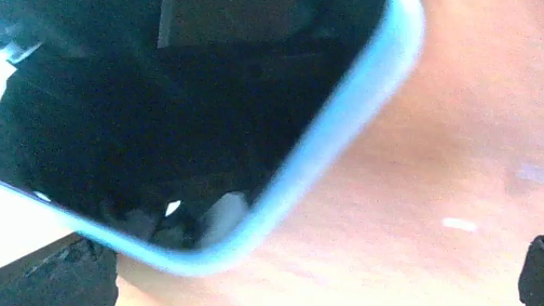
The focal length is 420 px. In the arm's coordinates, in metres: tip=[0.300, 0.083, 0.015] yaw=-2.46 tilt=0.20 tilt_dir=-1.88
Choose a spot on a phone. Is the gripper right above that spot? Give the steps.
Phone: at (192, 24)
Going straight down, the gripper lands at: (315, 226)
Gap right in the picture ≈ -0.022 m
Gap up in the picture ≈ 0.050 m
Picture right, in the arm's axes = (cos(yaw), sin(yaw)) = (cos(-2.46), sin(-2.46)) = (-0.777, -0.630)
Picture up, in the arm's axes = (-sin(yaw), cos(yaw)) = (0.630, -0.777)
Move = gap right * picture right + gap up * picture up = -0.022 * (-0.777, -0.630) + 0.050 * (0.630, -0.777) = (0.049, -0.025) m
New position = tip + move = (0.300, 0.083) + (0.049, -0.025) = (0.349, 0.058) m
Distance to move = sqrt(0.049^2 + (-0.025)^2) = 0.055 m
Lined up (within 0.02 m)? 0.055 >= 0.02, so no
